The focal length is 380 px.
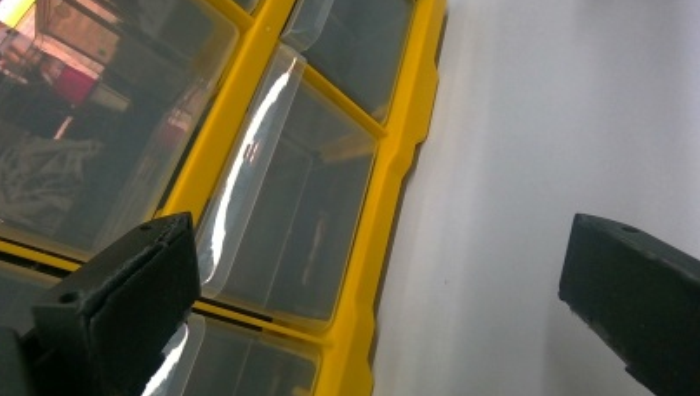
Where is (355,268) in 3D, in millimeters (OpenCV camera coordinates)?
(3, 37, 197)

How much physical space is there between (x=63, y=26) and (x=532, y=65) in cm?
21.4

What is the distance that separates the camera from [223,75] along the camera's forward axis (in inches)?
6.42

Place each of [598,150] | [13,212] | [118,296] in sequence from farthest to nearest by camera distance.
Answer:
[598,150] → [13,212] → [118,296]

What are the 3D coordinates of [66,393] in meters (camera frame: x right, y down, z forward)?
(-0.044, 0.030, 0.057)

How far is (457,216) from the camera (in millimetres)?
198

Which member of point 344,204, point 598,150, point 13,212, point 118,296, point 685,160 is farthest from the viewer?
point 344,204

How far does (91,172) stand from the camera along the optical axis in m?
0.128

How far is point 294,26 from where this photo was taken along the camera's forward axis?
181 mm

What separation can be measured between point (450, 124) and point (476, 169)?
4.2 centimetres

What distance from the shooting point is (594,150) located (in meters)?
0.163

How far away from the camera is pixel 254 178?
154 millimetres

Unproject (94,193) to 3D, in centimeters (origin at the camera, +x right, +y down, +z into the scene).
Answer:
(-8.8, -0.1, 12.8)

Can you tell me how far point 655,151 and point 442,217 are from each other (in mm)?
94

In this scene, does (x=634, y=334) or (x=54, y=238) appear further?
(x=54, y=238)

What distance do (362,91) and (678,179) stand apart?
0.151 m

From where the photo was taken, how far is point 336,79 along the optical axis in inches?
8.11

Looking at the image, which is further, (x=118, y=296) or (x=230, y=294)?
(x=230, y=294)

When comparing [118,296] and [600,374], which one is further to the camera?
[600,374]

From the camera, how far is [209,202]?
146mm

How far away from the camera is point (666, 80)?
0.155 m

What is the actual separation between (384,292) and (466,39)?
177mm

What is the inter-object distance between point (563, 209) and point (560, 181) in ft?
0.045
